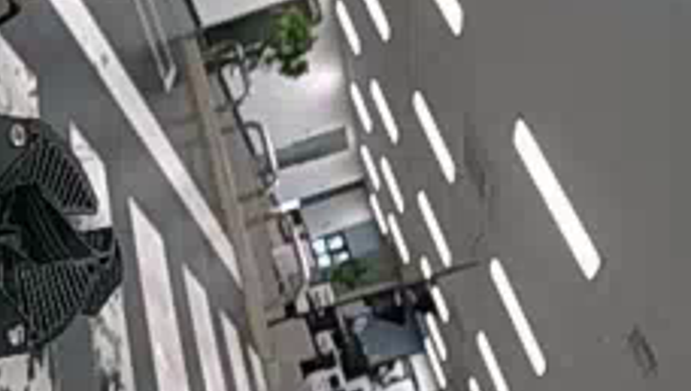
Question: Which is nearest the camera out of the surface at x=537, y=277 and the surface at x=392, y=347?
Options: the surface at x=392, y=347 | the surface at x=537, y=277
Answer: the surface at x=537, y=277

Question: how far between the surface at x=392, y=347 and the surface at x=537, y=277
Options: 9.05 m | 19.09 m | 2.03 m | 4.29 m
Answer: 4.29 m

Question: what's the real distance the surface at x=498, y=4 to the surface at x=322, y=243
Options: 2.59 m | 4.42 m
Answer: 4.42 m

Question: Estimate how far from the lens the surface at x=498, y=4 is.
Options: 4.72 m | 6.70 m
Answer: 4.72 m

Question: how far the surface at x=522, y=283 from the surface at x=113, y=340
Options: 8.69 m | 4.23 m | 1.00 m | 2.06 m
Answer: 4.23 m

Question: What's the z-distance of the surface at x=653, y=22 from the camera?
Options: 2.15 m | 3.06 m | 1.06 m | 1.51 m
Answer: 3.06 m

